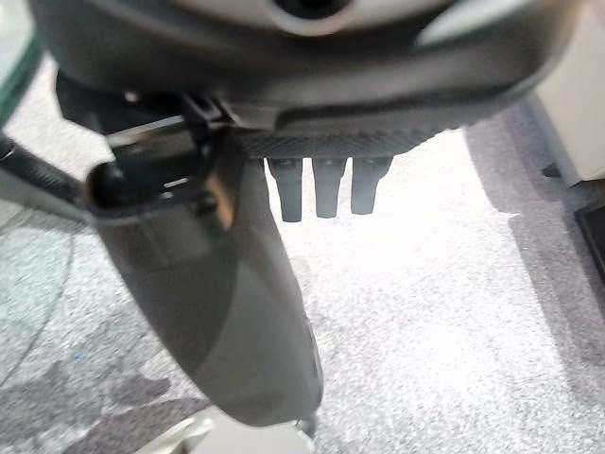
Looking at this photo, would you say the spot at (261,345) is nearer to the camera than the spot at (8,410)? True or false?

true

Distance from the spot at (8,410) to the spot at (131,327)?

0.191 meters

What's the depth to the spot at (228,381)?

0.076 meters

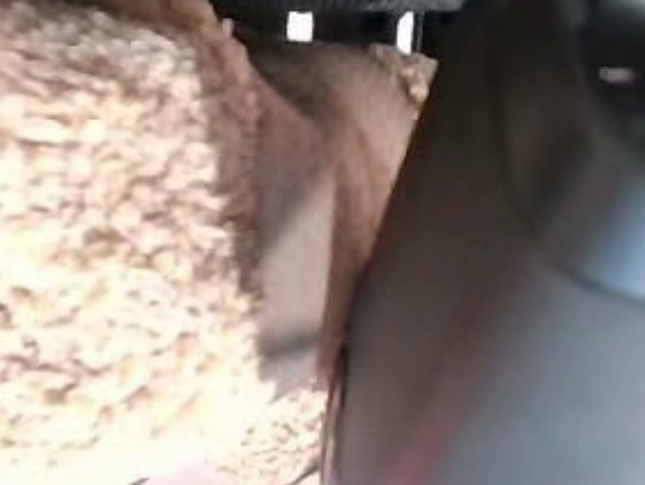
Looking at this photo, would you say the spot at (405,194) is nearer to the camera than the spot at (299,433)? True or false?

true

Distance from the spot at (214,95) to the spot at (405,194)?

0.025 meters

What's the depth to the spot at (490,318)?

0.067 meters

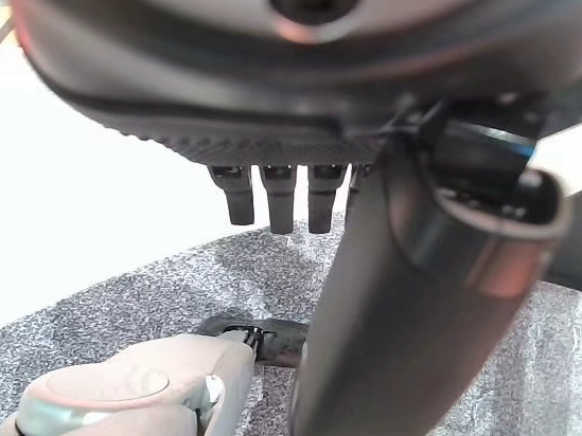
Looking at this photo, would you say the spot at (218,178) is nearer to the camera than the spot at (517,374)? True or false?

true

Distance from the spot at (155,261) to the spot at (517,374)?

0.622 meters

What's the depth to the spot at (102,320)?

0.451 meters

